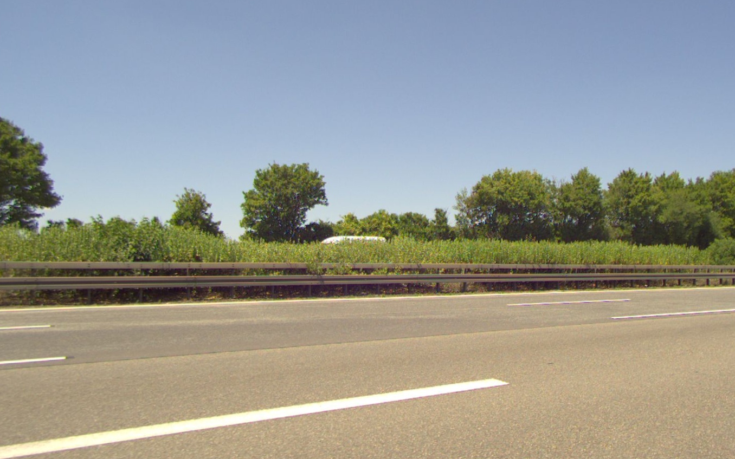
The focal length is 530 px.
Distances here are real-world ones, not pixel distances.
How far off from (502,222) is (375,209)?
46.4 feet

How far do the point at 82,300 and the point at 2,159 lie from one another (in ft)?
70.4

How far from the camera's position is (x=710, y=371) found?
271 inches

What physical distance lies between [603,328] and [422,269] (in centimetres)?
1032

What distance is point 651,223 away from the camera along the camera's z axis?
6602 centimetres

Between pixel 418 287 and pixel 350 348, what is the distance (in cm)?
1293

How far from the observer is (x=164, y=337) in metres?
9.18

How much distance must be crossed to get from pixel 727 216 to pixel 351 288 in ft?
240

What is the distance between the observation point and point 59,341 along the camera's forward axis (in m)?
8.65

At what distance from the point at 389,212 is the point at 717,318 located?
3704cm

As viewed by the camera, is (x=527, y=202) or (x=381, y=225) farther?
(x=527, y=202)

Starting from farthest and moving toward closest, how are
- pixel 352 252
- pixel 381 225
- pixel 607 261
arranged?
pixel 381 225, pixel 607 261, pixel 352 252

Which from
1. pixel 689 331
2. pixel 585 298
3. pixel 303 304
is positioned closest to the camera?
pixel 689 331

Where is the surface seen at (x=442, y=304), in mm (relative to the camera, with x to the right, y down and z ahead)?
(2150, 2069, 15150)

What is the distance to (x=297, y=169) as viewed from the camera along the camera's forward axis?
41.4 meters

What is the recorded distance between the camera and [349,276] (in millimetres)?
18707

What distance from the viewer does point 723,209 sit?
240 ft

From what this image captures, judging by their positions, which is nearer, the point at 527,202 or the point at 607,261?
the point at 607,261

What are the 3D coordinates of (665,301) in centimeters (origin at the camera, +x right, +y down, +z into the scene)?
(957, 223, 1679)

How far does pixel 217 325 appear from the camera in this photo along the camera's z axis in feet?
34.7

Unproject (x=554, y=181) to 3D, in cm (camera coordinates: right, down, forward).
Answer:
(2140, -530, 6053)

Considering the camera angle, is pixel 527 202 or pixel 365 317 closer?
pixel 365 317

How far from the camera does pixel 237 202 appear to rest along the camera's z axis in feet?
133
